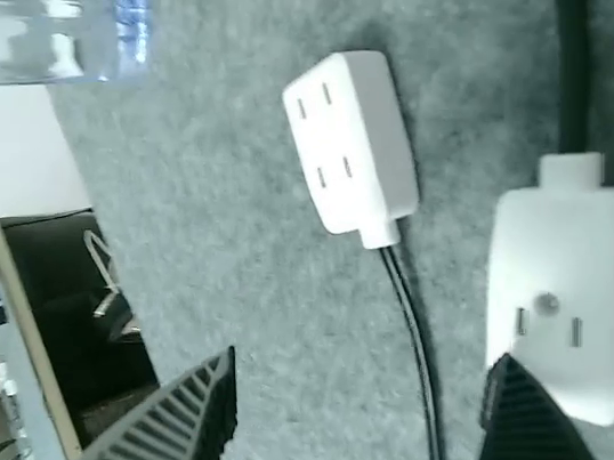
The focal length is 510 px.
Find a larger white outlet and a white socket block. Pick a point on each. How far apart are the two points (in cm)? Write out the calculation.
Larger white outlet: pixel (566, 297), depth ≈ 11.9 cm
White socket block: pixel (349, 142), depth ≈ 15.0 cm
Gap across the image ≈ 6.4 cm
Depth gap = 15.0 - 11.9 = 3.1 cm
Straight-line distance = √(gap across the image² + depth gap²) = √(6.4² + 3.1²) = 7.1 cm
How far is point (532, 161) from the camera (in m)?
0.127
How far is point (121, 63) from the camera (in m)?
0.258
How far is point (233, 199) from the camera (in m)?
0.238
